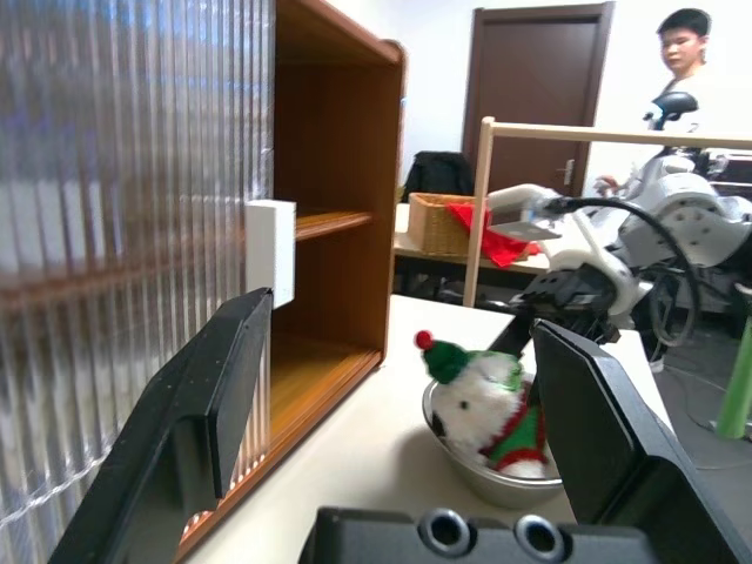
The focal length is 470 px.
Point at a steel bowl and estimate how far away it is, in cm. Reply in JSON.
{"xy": [510, 492], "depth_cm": 30.3}
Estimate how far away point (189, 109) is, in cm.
20.7
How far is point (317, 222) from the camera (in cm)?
36.2
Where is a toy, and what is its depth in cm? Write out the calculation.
Position in the image: (491, 428)
Edges: (436, 416), (526, 393)
Span in pixels = sqrt((526 - 436)**2 + (416 - 393)**2) = 93 px
True span ~ 6.4 cm
Distance from the camera = focal length * true span / span in pixels = 470 * 6.4 / 93 = 32.3 cm
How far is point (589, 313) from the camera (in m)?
0.314
